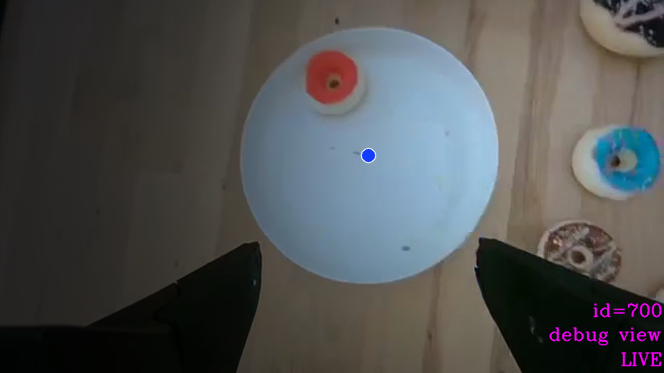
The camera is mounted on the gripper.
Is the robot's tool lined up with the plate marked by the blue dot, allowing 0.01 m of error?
No.
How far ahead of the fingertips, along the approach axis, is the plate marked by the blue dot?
Approx. 0.177 m.
